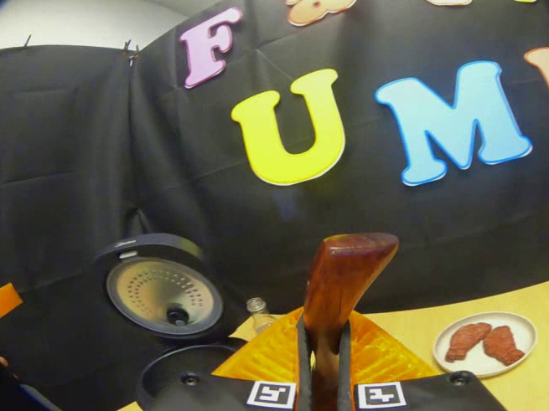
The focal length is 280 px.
(1) Compute the depth of the point seen at column 343, row 281 in camera coordinates.
Solution: 93mm
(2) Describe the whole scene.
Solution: A gripper with orange fingers and black-and-white square markers holds a reddish-brown wooden handle. Behind it is a light wooden table with a white plate holding two reddish-brown pieces of what looks like meat, a small clear glass or plastic container, and a round black-rimmed item with a perforated metallic disc to the left. A black cloth hangs at the back, with large letters including a purple F, a yellow U and a blue M.
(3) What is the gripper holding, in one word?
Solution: Handle
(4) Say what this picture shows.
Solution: A gripper with orange fingers holds a brown wooden handle above a light wooden table, in front of a black cloth with colourful letters on it.
(5) In this picture, how far from the camera is point column 267, row 362?
Solution: 89mm
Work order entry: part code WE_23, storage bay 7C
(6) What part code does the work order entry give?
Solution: WE_23
